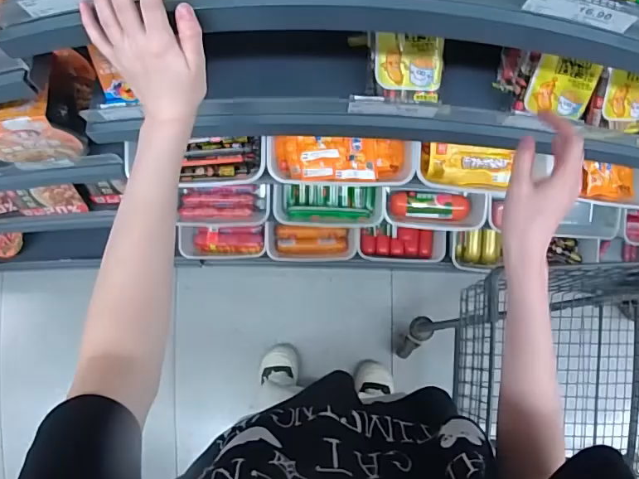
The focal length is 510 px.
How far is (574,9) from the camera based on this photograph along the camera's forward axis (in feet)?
1.134

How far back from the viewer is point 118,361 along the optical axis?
31.5 cm

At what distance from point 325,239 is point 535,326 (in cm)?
89.0

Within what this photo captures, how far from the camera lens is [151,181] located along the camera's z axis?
388 millimetres

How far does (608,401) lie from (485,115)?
0.713m

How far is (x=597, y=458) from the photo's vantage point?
11.77 inches

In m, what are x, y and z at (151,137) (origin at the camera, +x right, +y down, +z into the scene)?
(-0.138, -0.088, 0.402)

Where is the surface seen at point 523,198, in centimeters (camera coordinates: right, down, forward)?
(17.1, -3.8, 40.6)

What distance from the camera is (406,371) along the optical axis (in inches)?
50.81

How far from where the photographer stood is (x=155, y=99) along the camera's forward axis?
15.61 inches

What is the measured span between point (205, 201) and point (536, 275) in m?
0.730

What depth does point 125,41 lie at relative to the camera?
1.189 ft

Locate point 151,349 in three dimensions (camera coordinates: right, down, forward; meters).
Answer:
(-0.121, 0.077, 0.348)

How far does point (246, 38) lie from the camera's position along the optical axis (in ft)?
2.095

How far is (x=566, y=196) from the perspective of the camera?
0.397 m
